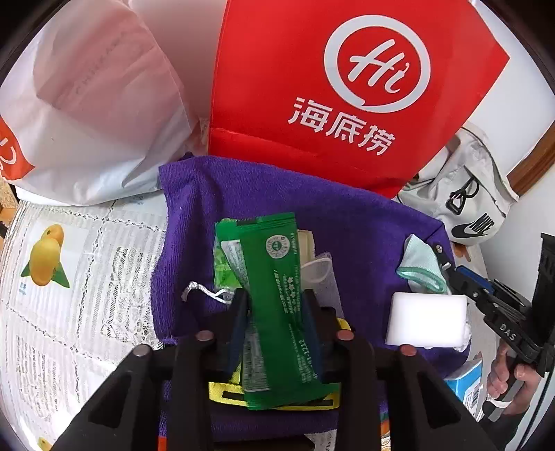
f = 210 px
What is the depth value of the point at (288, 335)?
Approximately 4.4 in.

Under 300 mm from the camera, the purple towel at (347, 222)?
Yes.

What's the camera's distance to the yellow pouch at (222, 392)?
The depth is 4.2 in.

